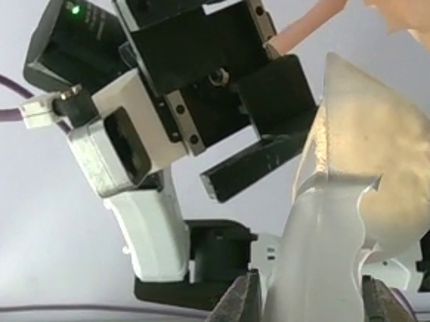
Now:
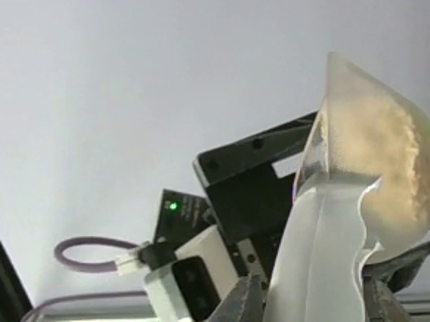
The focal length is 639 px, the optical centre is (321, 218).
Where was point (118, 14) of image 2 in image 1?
hidden
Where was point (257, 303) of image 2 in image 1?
on the gripper
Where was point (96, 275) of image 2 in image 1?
out of view
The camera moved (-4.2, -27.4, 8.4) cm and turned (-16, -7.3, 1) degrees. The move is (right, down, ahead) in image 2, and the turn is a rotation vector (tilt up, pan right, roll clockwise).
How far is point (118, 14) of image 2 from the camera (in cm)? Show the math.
Match in image 1: hidden, so can't triangulate
Depth ~ 77.1 cm
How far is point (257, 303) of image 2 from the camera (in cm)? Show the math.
Match in image 1: it moves with the camera, so can't triangulate
Depth ~ 12.9 cm
